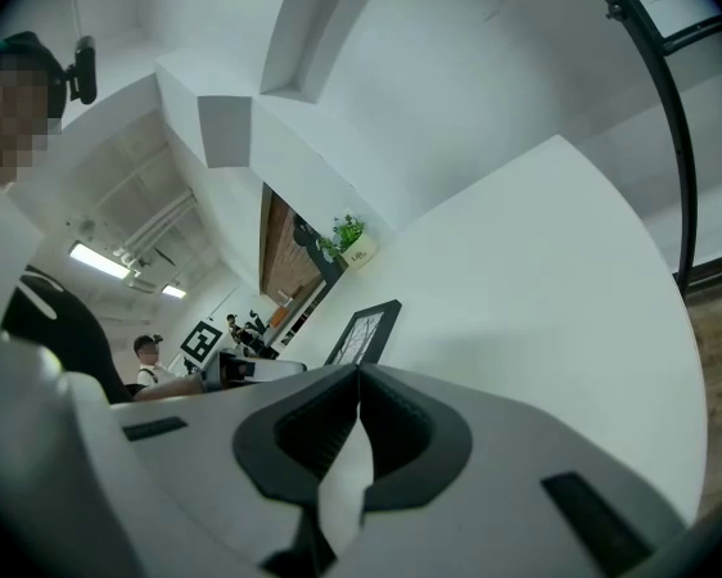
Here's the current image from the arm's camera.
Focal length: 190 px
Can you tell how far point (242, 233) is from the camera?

~185.3 cm

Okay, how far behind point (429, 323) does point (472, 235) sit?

~4.7 cm

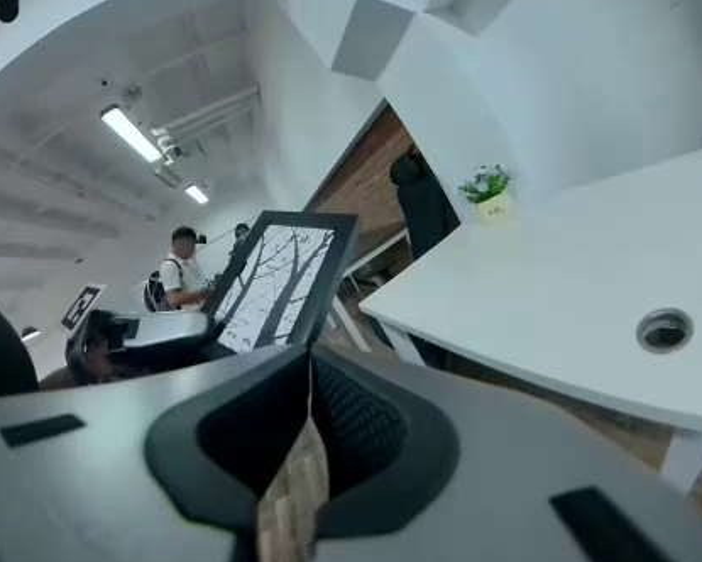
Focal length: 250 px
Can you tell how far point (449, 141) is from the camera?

~83.5 cm

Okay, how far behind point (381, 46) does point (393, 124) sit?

~55.5 cm

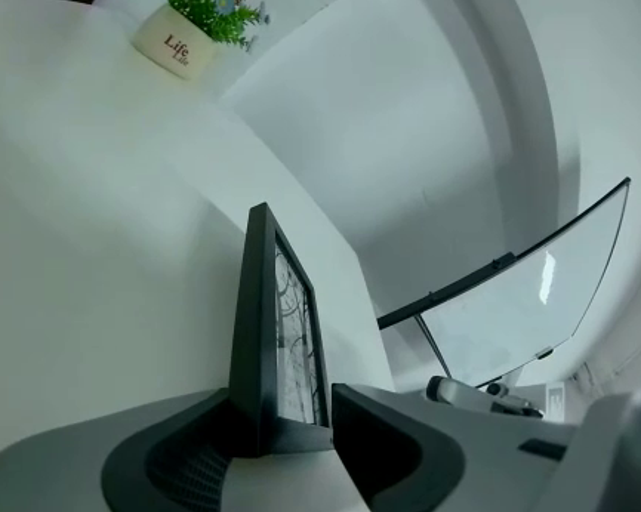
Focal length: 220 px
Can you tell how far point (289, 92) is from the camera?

~51.3 cm

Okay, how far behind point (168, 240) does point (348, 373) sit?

~11.6 cm

